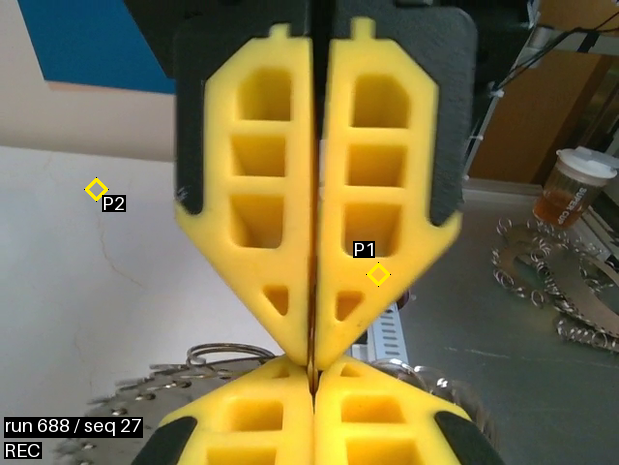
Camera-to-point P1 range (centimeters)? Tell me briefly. About 6.9 centimeters.
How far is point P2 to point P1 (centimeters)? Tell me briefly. About 71.0 centimeters apart.
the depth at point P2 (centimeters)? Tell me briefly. Maybe 65.9 centimeters.
